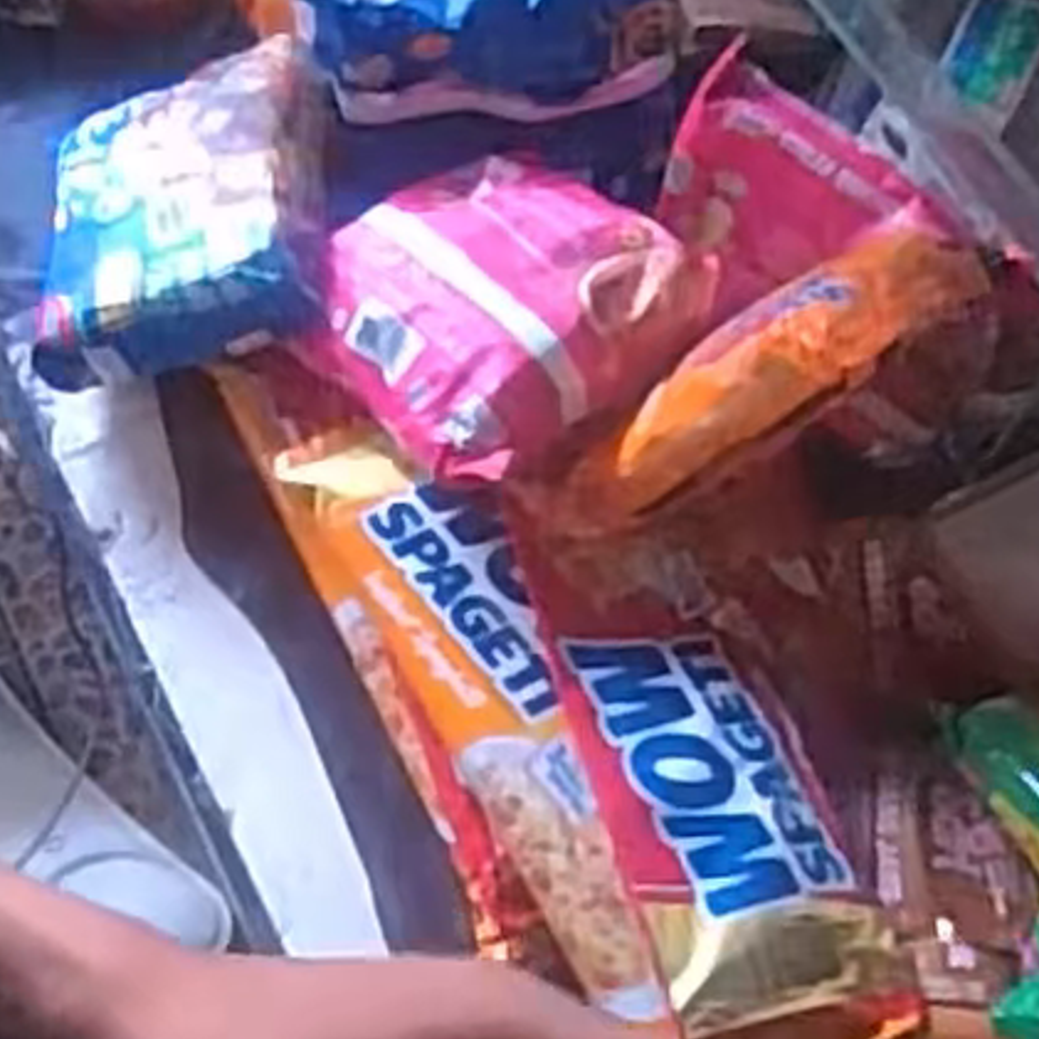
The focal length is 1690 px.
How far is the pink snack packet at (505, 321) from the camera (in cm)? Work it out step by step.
Edge pixels: (645, 213), (410, 461)
True span ~ 11.8 cm
Span in pixels = sqrt((645 - 410)**2 + (461 - 213)**2) = 342 px
Depth = focal length * true span / span in pixels = 1690 * 11.8 / 342 = 58.3 cm
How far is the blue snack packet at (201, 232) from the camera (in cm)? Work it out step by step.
Edge pixels: (287, 36), (46, 380)
True span ~ 15.9 cm
Span in pixels = sqrt((287 - 46)**2 + (380 - 36)**2) = 420 px
Depth = focal length * true span / span in pixels = 1690 * 15.9 / 420 = 64.0 cm
